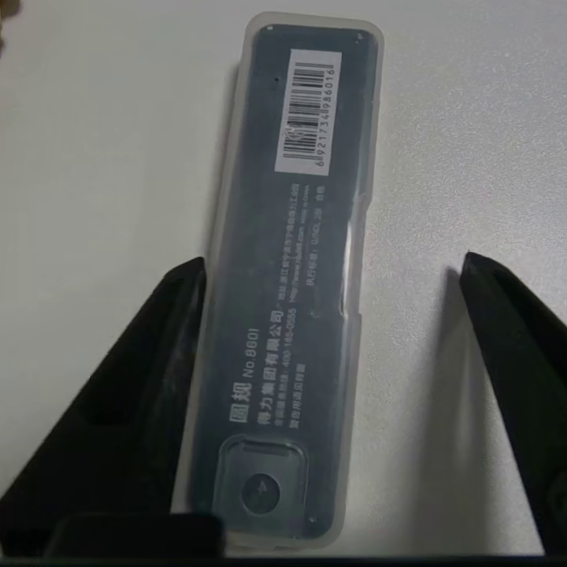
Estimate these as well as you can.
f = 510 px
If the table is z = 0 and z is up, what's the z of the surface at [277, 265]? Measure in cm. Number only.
1.6
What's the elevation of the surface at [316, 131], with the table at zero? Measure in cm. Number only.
1.6
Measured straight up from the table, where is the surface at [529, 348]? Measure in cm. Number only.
3.3
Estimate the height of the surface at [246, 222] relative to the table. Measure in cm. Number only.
1.6
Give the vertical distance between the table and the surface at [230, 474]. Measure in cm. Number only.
1.6
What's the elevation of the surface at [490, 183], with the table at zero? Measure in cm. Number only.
0.0
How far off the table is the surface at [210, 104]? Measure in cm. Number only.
0.0
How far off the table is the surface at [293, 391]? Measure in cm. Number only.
1.6
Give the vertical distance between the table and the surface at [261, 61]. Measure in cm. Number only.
1.6
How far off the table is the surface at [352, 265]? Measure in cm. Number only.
1.5
